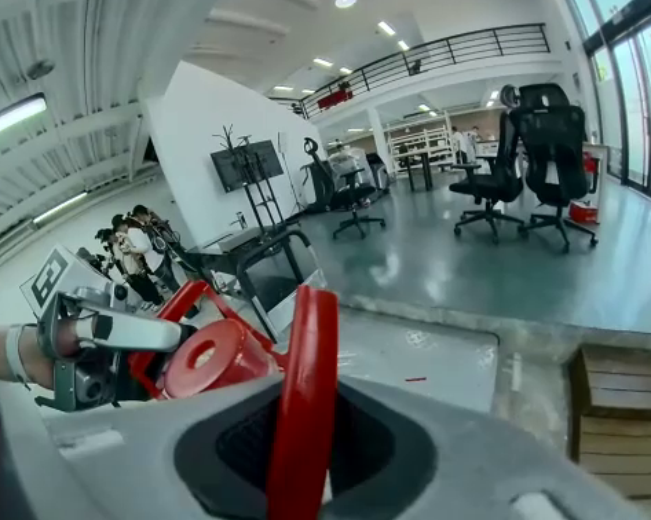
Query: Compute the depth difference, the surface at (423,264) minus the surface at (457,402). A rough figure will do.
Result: 0.8m
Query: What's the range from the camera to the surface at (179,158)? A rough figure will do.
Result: 2.0m
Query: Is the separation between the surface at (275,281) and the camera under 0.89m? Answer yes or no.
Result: no
